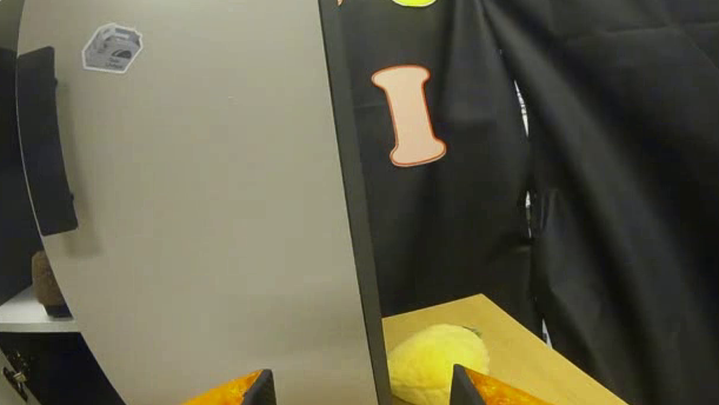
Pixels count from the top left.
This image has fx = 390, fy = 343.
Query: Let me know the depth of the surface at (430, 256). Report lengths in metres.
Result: About 1.020 metres
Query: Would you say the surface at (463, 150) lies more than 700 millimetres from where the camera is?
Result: Yes
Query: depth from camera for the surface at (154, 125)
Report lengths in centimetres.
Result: About 23.0 centimetres
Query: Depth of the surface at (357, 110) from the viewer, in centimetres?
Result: About 90.1 centimetres
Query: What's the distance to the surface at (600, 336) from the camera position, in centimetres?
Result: About 75.0 centimetres
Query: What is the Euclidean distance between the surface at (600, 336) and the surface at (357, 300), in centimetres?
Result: About 79.4 centimetres
